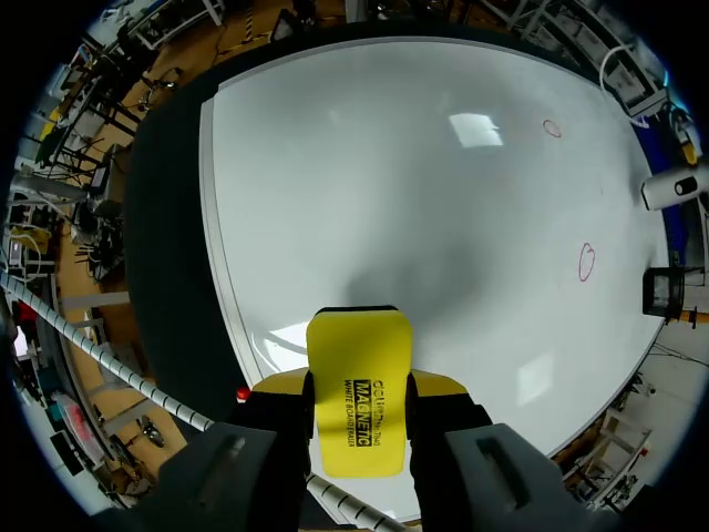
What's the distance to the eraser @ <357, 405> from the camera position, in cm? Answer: Around 9.0 cm.
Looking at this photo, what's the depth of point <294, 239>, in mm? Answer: Around 168 mm.
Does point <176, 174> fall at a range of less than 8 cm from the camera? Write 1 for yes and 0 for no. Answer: 0
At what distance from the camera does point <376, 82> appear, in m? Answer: Around 0.169 m.
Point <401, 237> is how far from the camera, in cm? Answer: Around 16.7 cm.
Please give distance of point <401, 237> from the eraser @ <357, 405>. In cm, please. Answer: Around 11.7 cm.
